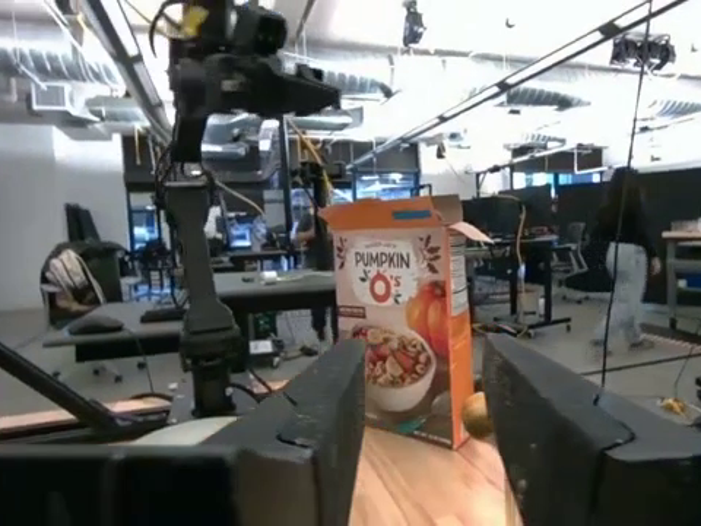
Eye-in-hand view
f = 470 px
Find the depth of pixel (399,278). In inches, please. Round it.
24
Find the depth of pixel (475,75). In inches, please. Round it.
198
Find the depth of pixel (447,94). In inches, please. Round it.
202
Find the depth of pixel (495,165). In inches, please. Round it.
217
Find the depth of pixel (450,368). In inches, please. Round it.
23
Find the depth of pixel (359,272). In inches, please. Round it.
25
